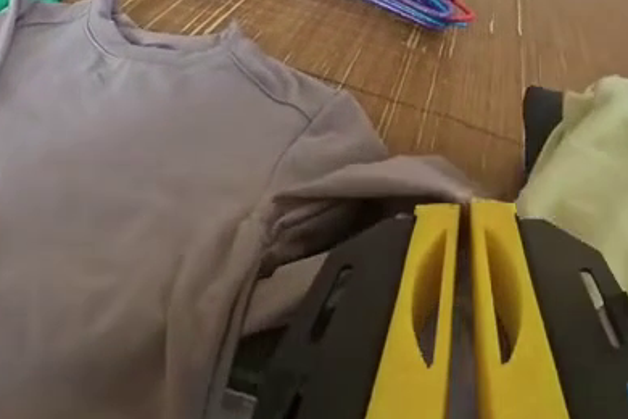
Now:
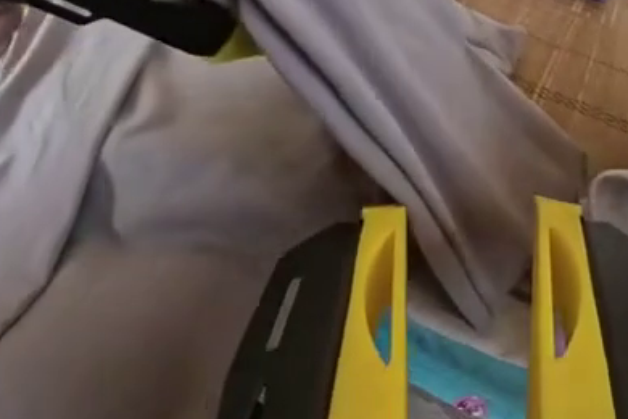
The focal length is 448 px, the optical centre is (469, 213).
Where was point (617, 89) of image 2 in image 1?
[452, 144]
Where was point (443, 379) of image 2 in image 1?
out of view
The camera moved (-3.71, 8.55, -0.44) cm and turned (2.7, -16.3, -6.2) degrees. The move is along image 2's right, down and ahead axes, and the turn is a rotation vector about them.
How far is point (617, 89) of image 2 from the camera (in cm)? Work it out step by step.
Same point in image 1: (452, 144)
Lens distortion: too large to triangulate
Depth by eye ≈ 44.4 cm
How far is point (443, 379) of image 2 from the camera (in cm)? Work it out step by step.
Same point in image 1: out of view, so can't triangulate
Depth by eye ≈ 26.3 cm
